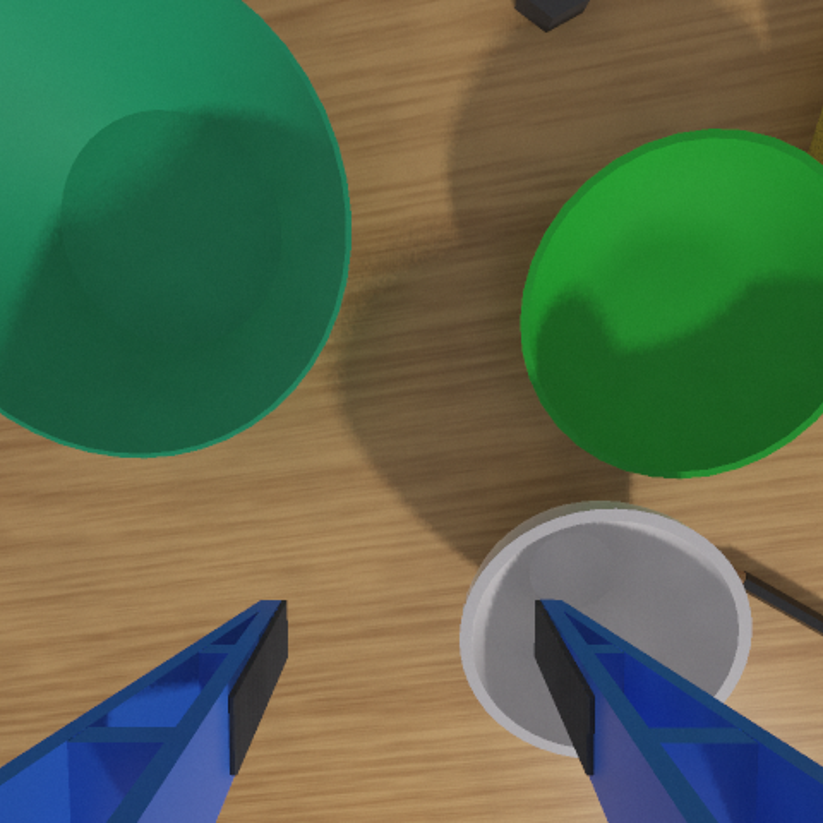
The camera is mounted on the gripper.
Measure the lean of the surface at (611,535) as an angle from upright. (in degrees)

43

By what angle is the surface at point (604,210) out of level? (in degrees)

45

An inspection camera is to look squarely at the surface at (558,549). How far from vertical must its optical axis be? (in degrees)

0

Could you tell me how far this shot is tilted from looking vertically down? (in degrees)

15

